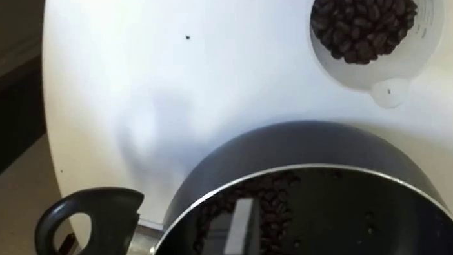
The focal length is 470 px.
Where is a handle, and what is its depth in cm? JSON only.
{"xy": [108, 203], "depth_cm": 30.4}
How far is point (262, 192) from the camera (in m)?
0.432
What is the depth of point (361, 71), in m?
0.358
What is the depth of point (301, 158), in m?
0.307
